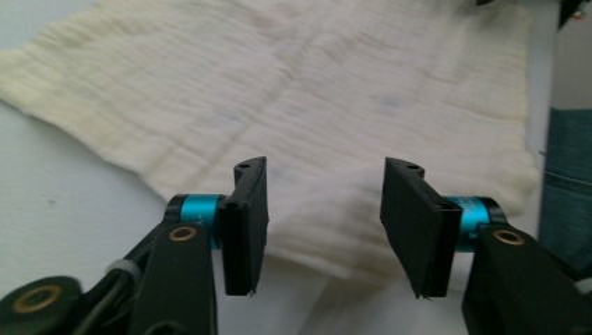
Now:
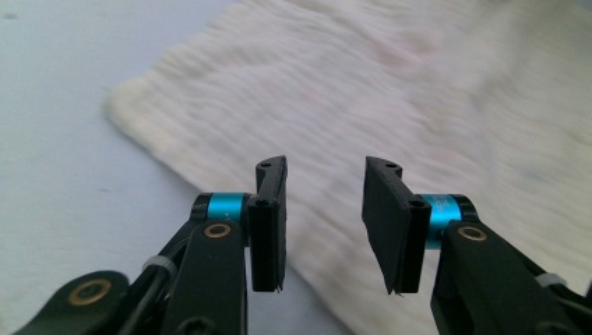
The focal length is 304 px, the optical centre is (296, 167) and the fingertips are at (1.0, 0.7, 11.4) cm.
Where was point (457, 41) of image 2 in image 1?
[322, 8]
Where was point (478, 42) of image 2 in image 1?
[341, 7]
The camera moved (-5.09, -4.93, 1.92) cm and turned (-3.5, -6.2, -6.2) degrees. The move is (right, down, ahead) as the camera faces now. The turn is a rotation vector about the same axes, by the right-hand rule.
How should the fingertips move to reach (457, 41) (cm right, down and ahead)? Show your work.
In image 1: (322, 8)
Lens distortion: small
With the camera's turn undone = (322, 8) rotated by (3.5, 6.2, 6.2) degrees = (376, -14)
Disparity in x = 376 - 457 = -81 px
Pixels from centre = 376 - 296 = 80 px
Depth = (focal length * move right - pixels from centre * move ahead) / disparity = (304 * (-5.09) - 80 * 1.92) / (-81) = (-1547.36 - 153.6) / (-81) = -1700.96 / (-81) = 21.0 cm
Right of the camera = (x - centre x) * depth / focal length = (457 - 296) * 21.0 / 304 = 11.1 cm
Down from the camera = (y - centre y) * depth / focal length = (41 - 167) * 21.0 / 304 = -8.7 cm
Offset = (right, down, depth) - fingertips = (11.1, -8.7, 21.0) - (1.0, 0.7, 11.4) = (10.1, -9.4, 9.6) cm
Is that point where the fingertips would close? no
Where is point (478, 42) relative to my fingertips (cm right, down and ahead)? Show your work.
In image 1: (341, 7)
Lens distortion: small
With the camera's turn undone = (341, 7) rotated by (3.5, 6.2, 6.2) degrees = (397, -14)
Disparity in x = 397 - 478 = -81 px
Pixels from centre = 397 - 296 = 101 px
Depth = (focal length * move right - pixels from centre * move ahead) / disparity = (304 * (-5.09) - 101 * 1.92) / (-81) = (-1547.36 - 193.92) / (-81) = -1741.28 / (-81) = 21.5 cm
Right of the camera = (x - centre x) * depth / focal length = (478 - 296) * 21.5 / 304 = 12.9 cm
Down from the camera = (y - centre y) * depth / focal length = (42 - 167) * 21.5 / 304 = -8.8 cm
Offset = (right, down, depth) - fingertips = (12.9, -8.8, 21.5) - (1.0, 0.7, 11.4) = (11.9, -9.5, 10.1) cm
Is that point where the fingertips would close? no
